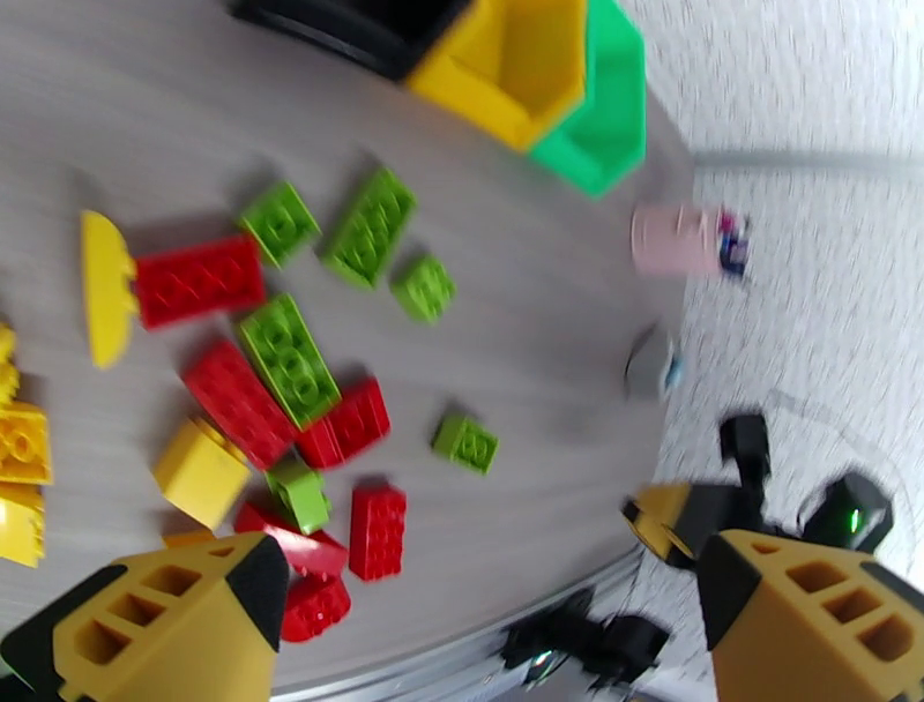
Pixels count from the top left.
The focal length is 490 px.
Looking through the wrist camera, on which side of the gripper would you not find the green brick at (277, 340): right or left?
right
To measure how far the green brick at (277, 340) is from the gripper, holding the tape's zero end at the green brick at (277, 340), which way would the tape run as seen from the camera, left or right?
right
